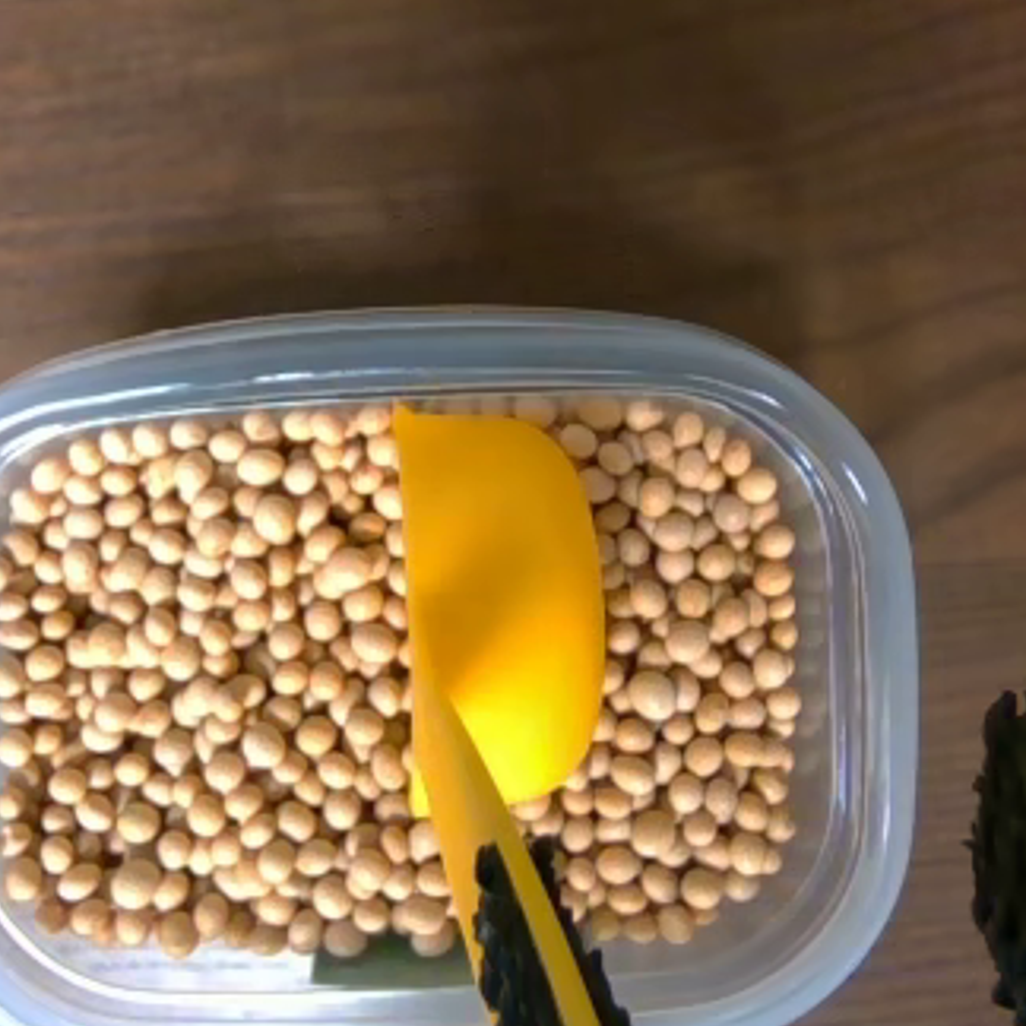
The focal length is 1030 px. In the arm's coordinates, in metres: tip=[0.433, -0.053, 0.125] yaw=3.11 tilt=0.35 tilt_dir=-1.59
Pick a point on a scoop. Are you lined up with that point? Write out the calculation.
Scoop: at (498, 622)
Where the gripper would land: (434, 701)
Gap right in the picture ~ 0.010 m
Gap up in the picture ~ 0.010 m
Picture right, in the arm's axes = (cos(yaw), sin(yaw)) = (cos(3.11), sin(3.11)) = (-1.000, 0.032)
Picture up, in the arm's axes = (-sin(yaw), cos(yaw)) = (-0.032, -1.000)
Move = gap right * picture right + gap up * picture up = 0.010 * (-1.000, 0.032) + 0.010 * (-0.032, -1.000) = (-0.010, -0.010) m
Target = tip + move = (0.433, -0.053) + (-0.010, -0.010) = (0.423, -0.063) m
Length of the move = sqrt((-0.010)**2 + (-0.010)**2) = 0.014 m
Lined up (within 0.02 m)? 0.014 < 0.02, so yes
